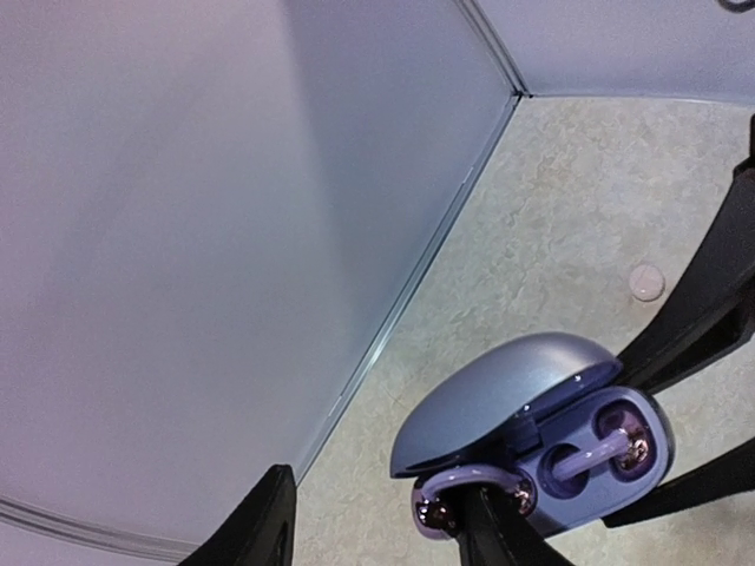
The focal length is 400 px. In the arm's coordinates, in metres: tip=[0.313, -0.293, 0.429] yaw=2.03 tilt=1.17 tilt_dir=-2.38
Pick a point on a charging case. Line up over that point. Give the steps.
Charging case: at (501, 395)
Where the gripper would land: (591, 501)
Offset right in the picture ≈ 0.038 m (as if seen from straight overhead; perspective puts the point's pixel left of the landing spot)
Offset up in the picture ≈ 0.014 m
Picture right, in the arm's axes = (cos(yaw), sin(yaw)) = (cos(2.03), sin(2.03)) = (-0.443, 0.896)
Picture up, in the arm's axes = (-sin(yaw), cos(yaw)) = (-0.896, -0.443)
Move = offset right · picture right + offset up · picture up = 0.038 · (-0.443, 0.896) + 0.014 · (-0.896, -0.443) = (-0.029, 0.028) m
Target = tip + move = (0.313, -0.293) + (-0.029, 0.028) = (0.284, -0.265) m
Distance to move = √((-0.029)² + 0.028²) = 0.040 m
Lined up already (within 0.02 m)? 0.040 ≥ 0.02, so no
